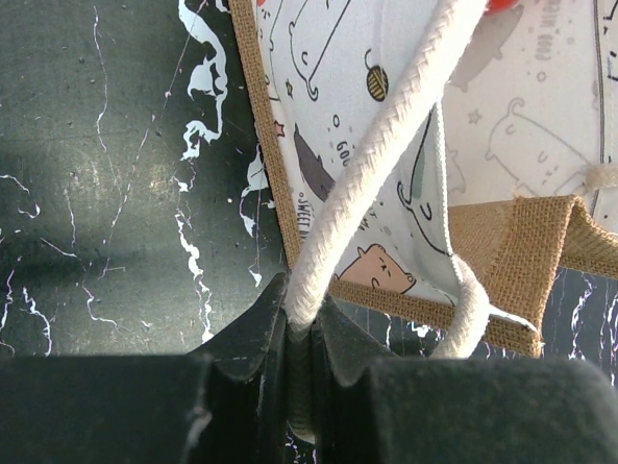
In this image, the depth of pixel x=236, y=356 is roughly 0.08m.
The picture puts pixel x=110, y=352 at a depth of 0.21m.
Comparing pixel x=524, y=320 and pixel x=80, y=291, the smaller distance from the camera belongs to pixel x=524, y=320.
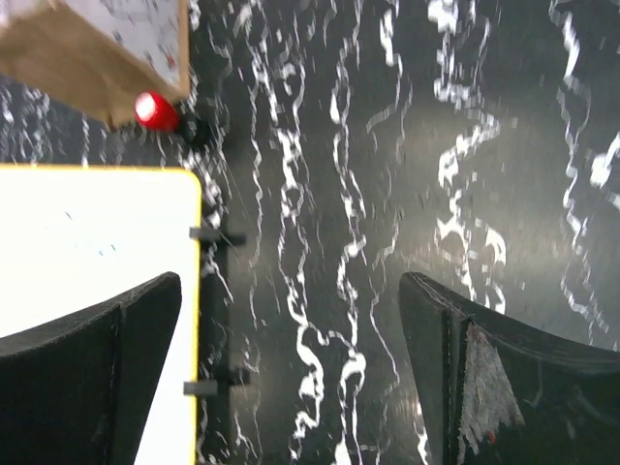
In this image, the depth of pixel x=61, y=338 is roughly 0.08m.
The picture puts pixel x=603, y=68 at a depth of 0.28m.
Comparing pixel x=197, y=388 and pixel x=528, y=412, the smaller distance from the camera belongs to pixel x=528, y=412.
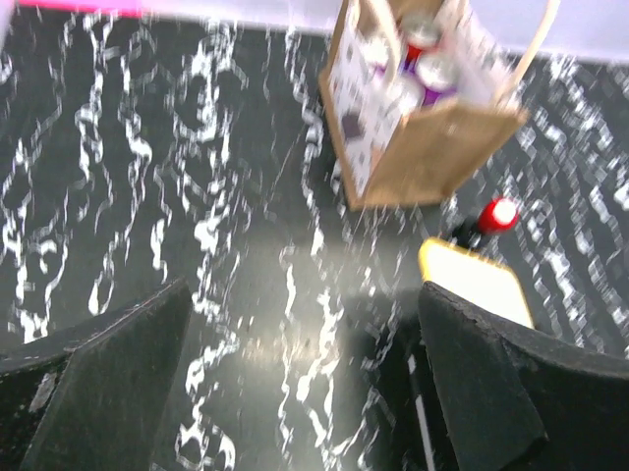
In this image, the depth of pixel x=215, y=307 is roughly 0.40m.
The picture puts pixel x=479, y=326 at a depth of 0.09m.
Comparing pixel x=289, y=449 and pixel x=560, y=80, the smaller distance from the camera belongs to pixel x=289, y=449.
